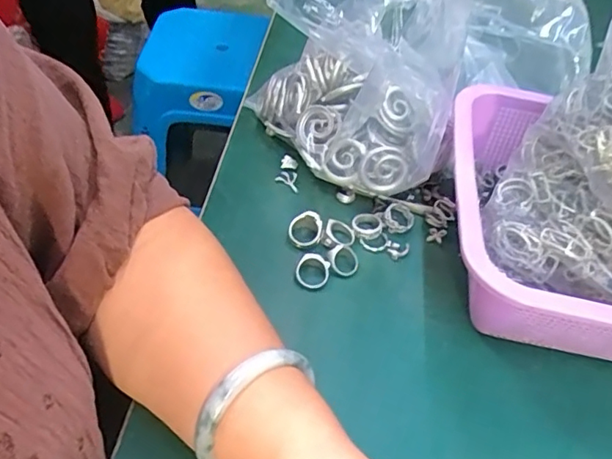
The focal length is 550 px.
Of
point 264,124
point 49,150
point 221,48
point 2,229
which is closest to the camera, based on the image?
point 2,229

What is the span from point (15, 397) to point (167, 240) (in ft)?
0.375

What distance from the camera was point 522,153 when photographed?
391mm

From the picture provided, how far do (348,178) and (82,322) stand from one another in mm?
229

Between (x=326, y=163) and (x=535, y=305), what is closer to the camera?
(x=535, y=305)

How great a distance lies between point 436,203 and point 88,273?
0.913ft

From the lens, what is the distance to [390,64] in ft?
1.367

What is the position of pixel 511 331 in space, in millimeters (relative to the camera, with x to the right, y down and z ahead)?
(133, 66, 357)

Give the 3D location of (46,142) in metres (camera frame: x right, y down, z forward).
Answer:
(-0.112, -0.037, 0.238)

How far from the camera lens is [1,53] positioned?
0.223m

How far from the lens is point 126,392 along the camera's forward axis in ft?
0.960

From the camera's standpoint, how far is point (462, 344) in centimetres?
36.8

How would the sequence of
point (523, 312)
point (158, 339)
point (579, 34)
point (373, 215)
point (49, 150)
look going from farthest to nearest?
point (579, 34), point (373, 215), point (523, 312), point (158, 339), point (49, 150)

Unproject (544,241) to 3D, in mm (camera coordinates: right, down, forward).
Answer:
(146, 7, 338)

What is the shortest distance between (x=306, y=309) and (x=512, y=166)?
0.588 feet

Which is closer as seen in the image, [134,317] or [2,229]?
[2,229]

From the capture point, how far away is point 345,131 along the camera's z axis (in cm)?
42.8

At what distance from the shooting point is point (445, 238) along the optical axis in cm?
43.4

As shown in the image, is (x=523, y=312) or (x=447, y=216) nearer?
(x=523, y=312)

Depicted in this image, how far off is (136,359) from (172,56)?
86.9cm

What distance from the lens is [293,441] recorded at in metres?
0.228

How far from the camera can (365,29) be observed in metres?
0.382

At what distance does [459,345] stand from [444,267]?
6.8 centimetres
